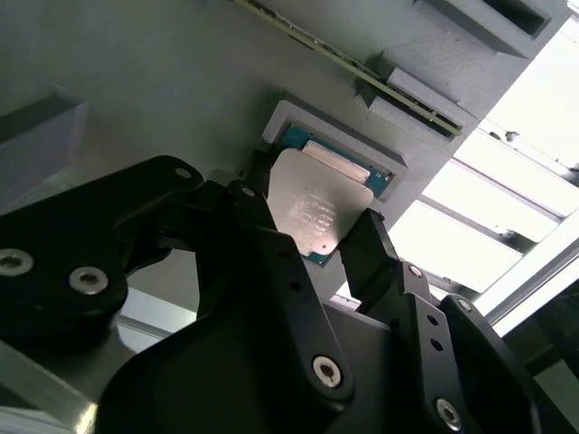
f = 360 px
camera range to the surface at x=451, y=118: 11.8 centimeters
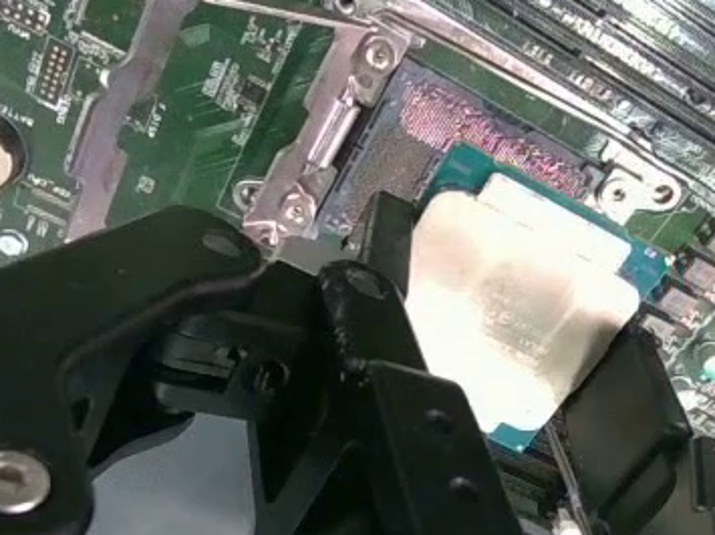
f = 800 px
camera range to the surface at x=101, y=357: 8.5 centimeters
